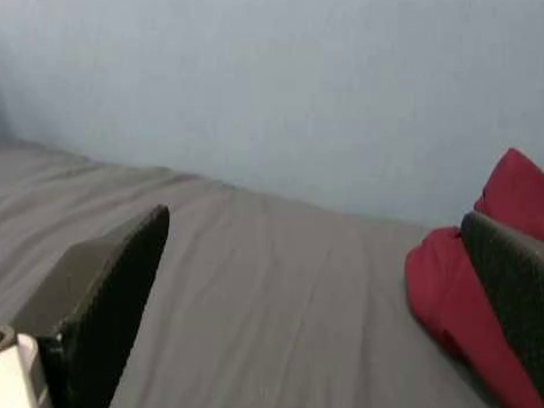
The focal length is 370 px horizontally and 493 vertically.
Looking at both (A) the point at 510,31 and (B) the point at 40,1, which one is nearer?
(A) the point at 510,31

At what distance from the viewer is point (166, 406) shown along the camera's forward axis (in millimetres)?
354

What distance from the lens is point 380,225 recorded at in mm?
639

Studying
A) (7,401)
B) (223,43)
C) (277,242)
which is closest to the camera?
(7,401)

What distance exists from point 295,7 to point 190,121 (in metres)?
0.301

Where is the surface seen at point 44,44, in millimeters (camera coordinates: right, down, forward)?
(-566, -297, 961)

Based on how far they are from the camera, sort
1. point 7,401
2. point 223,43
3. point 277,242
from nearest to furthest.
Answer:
point 7,401
point 277,242
point 223,43

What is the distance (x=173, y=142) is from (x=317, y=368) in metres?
0.626

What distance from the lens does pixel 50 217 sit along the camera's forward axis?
2.006ft

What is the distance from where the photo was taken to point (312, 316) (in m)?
0.445

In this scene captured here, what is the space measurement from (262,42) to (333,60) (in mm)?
150

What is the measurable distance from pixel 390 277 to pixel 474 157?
316 mm

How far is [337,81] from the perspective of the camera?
2.433ft

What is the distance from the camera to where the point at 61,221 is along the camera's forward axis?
1.982 ft

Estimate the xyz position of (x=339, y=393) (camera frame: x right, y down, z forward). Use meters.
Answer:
(0.067, 0.140, 0.363)

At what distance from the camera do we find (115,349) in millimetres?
94

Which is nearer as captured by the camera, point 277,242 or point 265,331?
point 265,331

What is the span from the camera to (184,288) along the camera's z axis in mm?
484

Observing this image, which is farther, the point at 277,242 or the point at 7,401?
the point at 277,242

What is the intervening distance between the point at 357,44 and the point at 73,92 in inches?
27.77

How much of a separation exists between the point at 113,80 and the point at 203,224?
46.1 cm

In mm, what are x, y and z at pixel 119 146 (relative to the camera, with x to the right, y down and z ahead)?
(-379, -106, 950)

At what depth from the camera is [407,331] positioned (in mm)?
423
